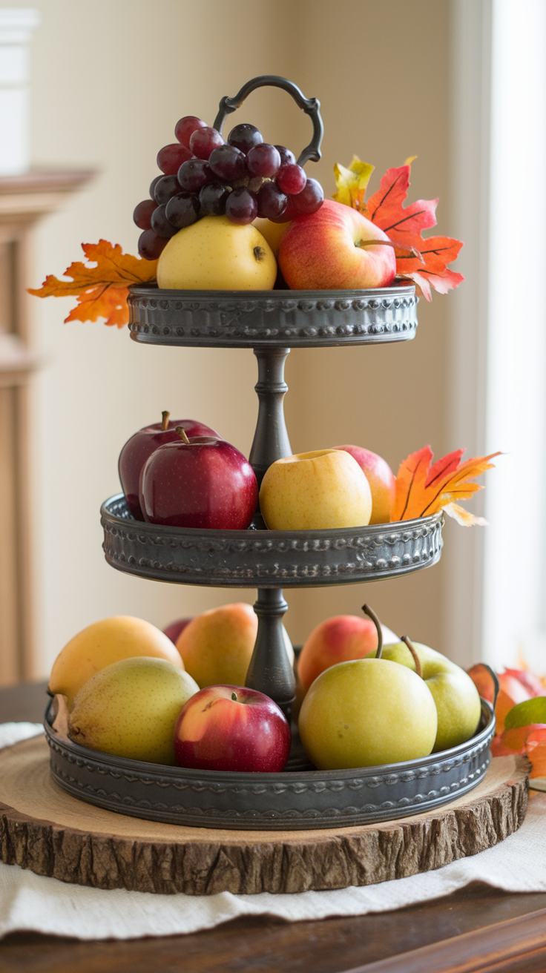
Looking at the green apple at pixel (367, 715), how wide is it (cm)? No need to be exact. 9 centimeters
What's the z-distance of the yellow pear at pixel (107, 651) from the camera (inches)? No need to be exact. 46 inches
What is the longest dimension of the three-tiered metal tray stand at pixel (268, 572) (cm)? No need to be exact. 49 centimeters
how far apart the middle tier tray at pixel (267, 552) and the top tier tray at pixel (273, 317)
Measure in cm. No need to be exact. 15 centimeters
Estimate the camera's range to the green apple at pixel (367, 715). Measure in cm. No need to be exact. 104 centimeters
